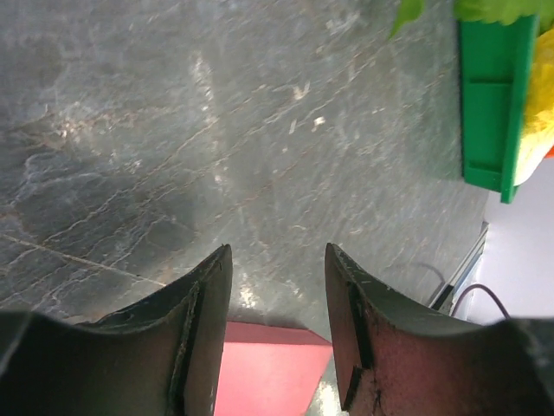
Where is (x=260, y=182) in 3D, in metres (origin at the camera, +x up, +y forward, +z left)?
(0.014, 0.177, 0.012)

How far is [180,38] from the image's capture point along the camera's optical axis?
12.5 centimetres

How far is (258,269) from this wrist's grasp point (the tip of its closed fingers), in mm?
50

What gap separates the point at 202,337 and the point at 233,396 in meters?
0.097

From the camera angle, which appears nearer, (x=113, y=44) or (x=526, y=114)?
(x=113, y=44)

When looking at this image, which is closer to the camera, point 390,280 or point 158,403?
point 158,403

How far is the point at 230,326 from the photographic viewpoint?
18.3 centimetres

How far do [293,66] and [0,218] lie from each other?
0.137m

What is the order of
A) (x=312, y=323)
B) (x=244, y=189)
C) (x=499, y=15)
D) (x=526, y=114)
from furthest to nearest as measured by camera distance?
(x=526, y=114) → (x=312, y=323) → (x=499, y=15) → (x=244, y=189)

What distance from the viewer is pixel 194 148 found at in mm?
143

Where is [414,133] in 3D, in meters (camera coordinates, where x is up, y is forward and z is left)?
(0.068, 0.302, -0.118)

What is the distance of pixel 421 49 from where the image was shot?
0.270m

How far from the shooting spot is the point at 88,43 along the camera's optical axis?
0.105 metres

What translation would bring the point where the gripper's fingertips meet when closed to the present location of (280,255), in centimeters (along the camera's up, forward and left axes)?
(-0.9, 5.8, -0.1)

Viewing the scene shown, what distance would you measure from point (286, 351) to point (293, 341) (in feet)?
0.042

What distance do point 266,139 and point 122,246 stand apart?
0.084 metres

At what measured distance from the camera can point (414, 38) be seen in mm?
255

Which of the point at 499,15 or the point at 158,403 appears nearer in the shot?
the point at 158,403

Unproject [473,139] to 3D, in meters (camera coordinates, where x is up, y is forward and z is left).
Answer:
(0.080, 0.393, -0.223)

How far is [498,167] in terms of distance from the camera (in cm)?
39.6

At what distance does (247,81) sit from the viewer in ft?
0.502

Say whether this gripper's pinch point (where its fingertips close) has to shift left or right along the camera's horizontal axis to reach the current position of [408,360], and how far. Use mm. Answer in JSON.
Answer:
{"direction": "right", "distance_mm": 22}

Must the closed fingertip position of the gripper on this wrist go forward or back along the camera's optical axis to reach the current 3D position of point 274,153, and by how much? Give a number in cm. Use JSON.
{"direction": "forward", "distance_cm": 3.0}

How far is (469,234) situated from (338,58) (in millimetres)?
523

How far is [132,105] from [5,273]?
6.7 centimetres

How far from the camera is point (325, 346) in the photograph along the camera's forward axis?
9.10 inches

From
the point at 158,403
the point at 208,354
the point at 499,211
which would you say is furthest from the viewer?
the point at 499,211
